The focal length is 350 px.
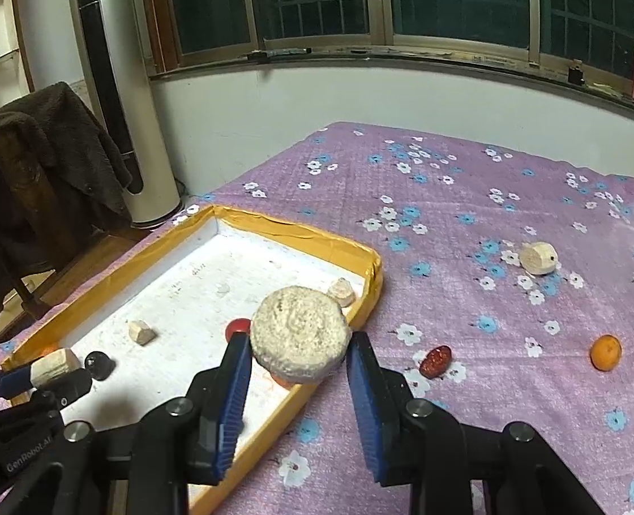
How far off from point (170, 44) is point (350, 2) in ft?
3.420

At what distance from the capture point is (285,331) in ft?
0.354

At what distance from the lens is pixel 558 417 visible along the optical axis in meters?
0.194

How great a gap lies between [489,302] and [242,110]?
156.5 centimetres

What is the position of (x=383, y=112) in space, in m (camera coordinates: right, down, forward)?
(0.265, -0.562, 1.264)

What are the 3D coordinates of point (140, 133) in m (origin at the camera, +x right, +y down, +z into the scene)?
(-0.932, -0.663, 1.597)

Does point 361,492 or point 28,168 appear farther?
point 28,168

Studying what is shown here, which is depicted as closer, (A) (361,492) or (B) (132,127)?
(A) (361,492)

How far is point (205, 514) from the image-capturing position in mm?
156

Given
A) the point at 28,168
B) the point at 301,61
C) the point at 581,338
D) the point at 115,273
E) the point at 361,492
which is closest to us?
the point at 361,492

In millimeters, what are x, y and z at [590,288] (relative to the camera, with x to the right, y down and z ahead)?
(291, 34, 285)

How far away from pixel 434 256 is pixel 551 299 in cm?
13.5

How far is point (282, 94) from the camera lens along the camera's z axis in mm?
1417

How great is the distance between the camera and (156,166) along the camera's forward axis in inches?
69.33

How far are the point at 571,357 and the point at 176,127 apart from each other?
2.101m

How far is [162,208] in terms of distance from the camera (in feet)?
6.211

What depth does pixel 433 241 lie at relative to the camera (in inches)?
14.86

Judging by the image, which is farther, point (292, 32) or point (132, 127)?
point (132, 127)

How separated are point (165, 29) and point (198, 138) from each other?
69.6 centimetres

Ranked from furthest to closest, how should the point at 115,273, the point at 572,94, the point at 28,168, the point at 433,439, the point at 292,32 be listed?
the point at 292,32 → the point at 572,94 → the point at 28,168 → the point at 115,273 → the point at 433,439

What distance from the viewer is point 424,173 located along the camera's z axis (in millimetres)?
501

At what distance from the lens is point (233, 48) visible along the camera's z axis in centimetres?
147.2

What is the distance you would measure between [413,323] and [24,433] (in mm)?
288
